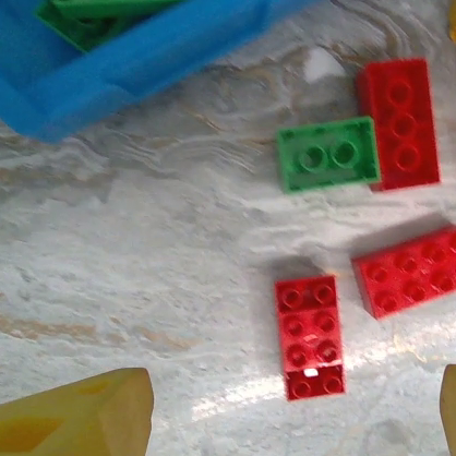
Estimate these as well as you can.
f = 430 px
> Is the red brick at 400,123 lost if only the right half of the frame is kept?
no
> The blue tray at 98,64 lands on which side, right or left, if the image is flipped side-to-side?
right
